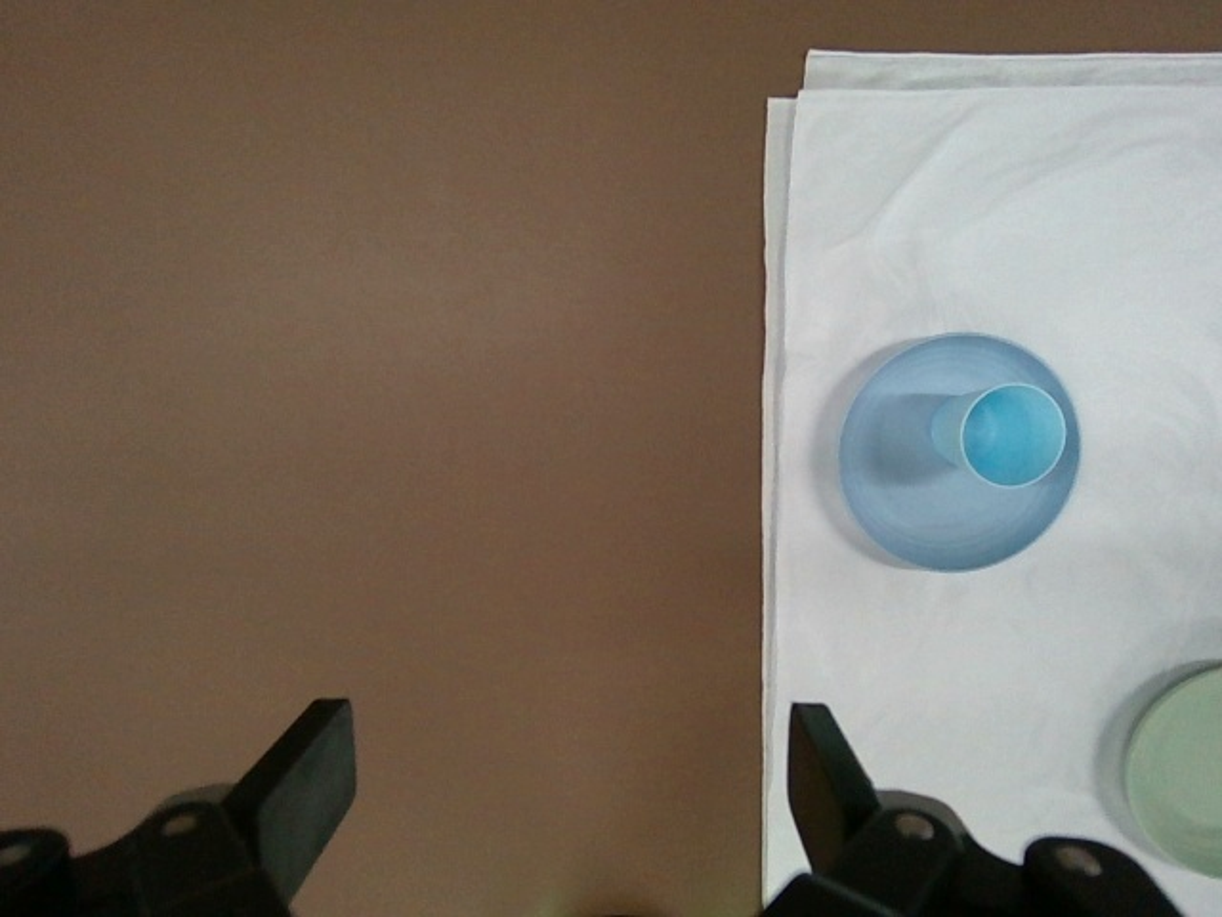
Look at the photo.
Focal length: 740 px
If you covered the half of the photo that does show the cup at (1003, 430), which half would stay visible, right or left?

left

If this photo were cropped to just its left half, would most of the cup at (1003, 430) survive the crop?

no

Would the plate at (927, 511) mostly fit inside a crop of the image's right half?

yes

Would swinging the camera right bring the plate at (927, 511) closer to the middle of the image?

yes

